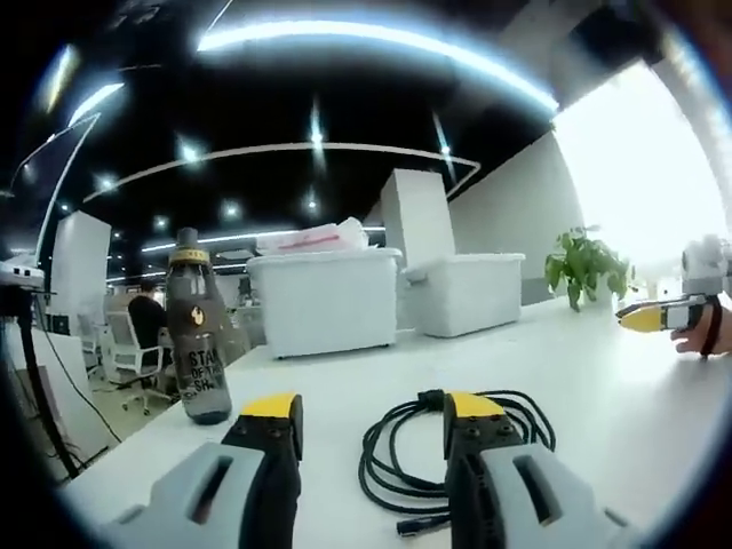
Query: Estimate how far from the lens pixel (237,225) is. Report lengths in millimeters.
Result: It's 4302 millimeters away.
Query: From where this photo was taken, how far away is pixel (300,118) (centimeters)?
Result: That's 218.6 centimeters.
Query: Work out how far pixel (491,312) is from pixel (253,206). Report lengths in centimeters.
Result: I'd say 426.2 centimeters.
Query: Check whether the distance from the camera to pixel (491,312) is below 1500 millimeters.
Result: yes
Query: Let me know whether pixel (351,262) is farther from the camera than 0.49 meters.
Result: yes
